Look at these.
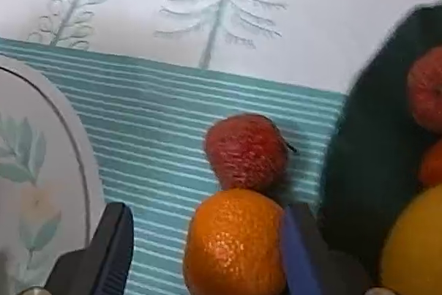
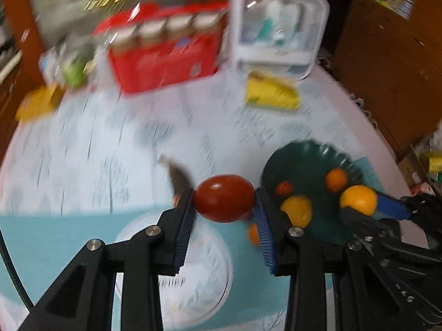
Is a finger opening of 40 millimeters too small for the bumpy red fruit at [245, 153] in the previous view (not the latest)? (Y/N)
N
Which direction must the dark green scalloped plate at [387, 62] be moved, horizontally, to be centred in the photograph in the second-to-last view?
left
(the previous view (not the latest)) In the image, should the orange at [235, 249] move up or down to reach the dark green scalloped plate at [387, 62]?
up
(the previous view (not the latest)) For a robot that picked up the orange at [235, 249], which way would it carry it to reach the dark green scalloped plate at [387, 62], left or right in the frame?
right
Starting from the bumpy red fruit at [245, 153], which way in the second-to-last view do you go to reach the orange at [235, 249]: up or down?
down
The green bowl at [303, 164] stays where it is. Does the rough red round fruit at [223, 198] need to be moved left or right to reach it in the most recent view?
right
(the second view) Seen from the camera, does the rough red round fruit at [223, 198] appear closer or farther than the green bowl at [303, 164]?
closer
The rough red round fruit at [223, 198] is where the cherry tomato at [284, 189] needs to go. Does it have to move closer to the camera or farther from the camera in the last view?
closer
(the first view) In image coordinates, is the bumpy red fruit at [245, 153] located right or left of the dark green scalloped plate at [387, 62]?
left
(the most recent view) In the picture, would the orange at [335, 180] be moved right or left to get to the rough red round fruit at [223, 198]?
left
